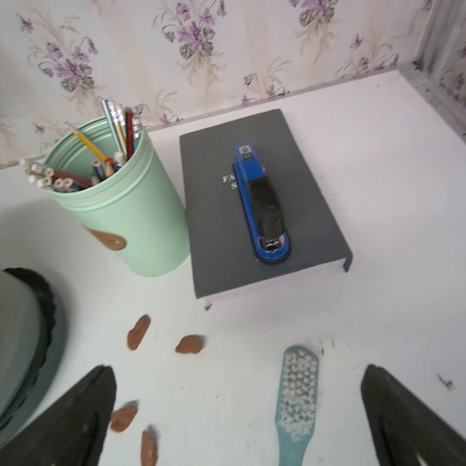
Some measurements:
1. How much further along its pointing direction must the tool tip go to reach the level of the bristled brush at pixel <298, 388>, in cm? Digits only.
10.1
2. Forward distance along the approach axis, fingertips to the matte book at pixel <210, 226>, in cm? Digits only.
22.6
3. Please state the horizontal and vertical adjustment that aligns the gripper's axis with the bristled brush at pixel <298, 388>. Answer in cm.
right: 6.4 / down: 15.0
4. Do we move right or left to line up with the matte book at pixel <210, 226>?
left
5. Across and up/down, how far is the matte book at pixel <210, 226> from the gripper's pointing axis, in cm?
left: 2.8 / down: 4.9
